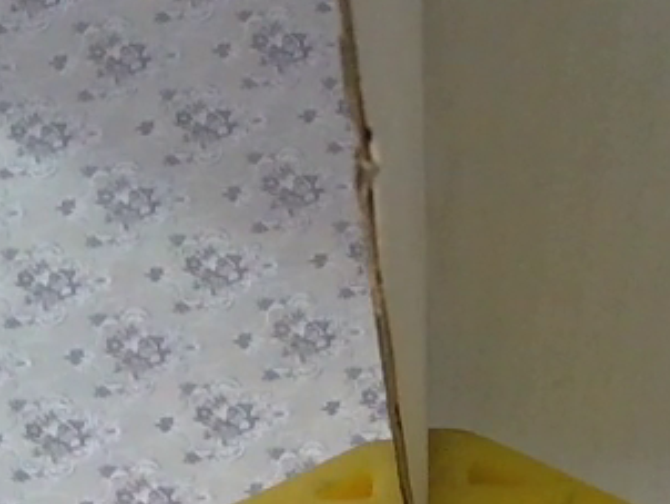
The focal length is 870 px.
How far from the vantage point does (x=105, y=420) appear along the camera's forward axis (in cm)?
70.3

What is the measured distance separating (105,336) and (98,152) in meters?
0.145

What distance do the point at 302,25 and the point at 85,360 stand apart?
31.5 centimetres

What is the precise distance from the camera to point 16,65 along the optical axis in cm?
70.0

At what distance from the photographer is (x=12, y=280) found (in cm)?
70.2

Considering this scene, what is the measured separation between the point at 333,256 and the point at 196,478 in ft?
0.658

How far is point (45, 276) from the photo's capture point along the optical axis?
0.702 m

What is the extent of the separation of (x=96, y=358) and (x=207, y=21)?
281 millimetres

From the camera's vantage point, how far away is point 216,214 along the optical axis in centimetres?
70.1

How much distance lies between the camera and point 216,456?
2.306 feet

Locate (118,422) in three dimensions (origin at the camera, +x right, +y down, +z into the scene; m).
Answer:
(-0.166, 0.130, 0.703)

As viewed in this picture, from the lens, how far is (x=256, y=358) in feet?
2.301

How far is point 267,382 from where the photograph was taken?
701mm

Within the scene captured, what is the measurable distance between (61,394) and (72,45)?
27.4 centimetres

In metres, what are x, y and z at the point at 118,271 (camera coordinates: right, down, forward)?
(-0.169, 0.014, 0.702)

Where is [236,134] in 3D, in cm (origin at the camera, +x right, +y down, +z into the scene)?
(-7.9, -9.5, 70.0)

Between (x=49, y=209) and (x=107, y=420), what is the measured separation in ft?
0.558

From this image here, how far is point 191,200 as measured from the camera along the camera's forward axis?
2.299ft
